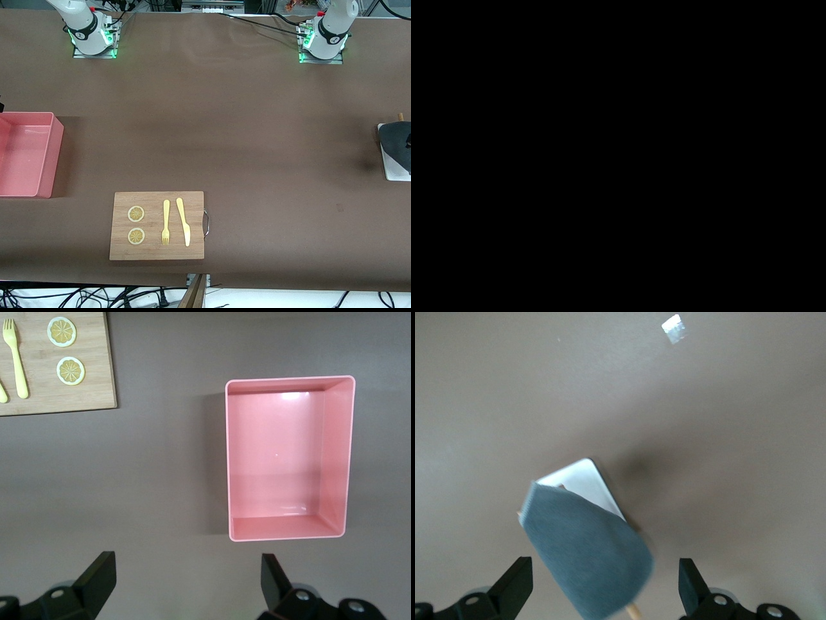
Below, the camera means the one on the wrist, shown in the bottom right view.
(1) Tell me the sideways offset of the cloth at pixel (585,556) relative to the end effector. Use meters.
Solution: left 0.038
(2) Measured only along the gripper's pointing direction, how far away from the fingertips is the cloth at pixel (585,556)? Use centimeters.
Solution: 15.3
